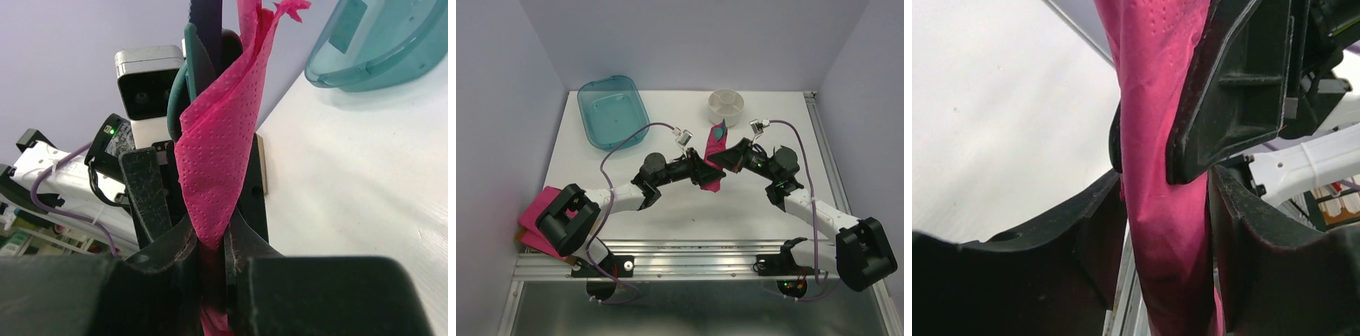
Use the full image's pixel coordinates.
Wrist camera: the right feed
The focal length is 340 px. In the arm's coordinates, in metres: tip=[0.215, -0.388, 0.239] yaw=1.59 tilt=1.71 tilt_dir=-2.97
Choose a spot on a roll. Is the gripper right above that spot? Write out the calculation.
Roll: pixel (1162, 94)
Where the gripper would land: (953, 322)
Offset right in the picture ≈ -0.046 m (measured in the arm's xy plane; from this camera angle, the point appears right of the landing spot)
Offset up in the picture ≈ -0.040 m (measured in the arm's xy plane; from this camera angle, the point appears above the landing spot)
Picture right, in the arm's axes = (cos(yaw), sin(yaw)) = (cos(1.59), sin(1.59)) = (-0.019, 1.000)
Picture up, in the arm's axes = (-sin(yaw), cos(yaw)) = (-1.000, -0.019)
Move = offset right × picture right + offset up × picture up = -0.046 × (-0.019, 1.000) + (-0.040) × (-1.000, -0.019) = (0.041, -0.045) m
Goal = tip + move = (0.215, -0.388) + (0.041, -0.045) = (0.256, -0.433) m
Length of the move = √(0.041² + (-0.045)²) = 0.061 m
Lined up (within 0.02 m)? 0.061 ≥ 0.02, so no
